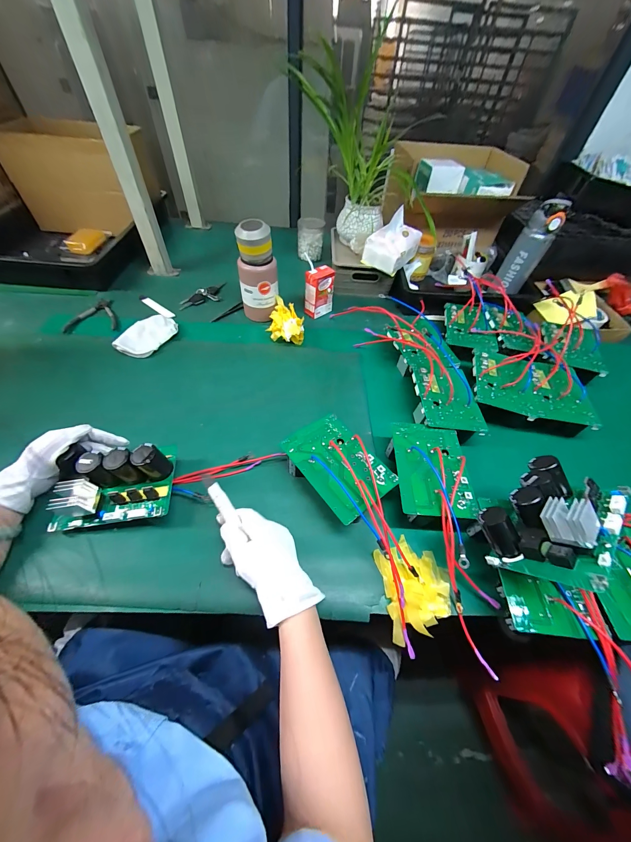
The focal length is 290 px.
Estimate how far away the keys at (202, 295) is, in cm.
78.5
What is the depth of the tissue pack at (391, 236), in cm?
74.5
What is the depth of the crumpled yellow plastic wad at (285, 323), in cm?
69.2
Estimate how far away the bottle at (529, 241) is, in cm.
72.4
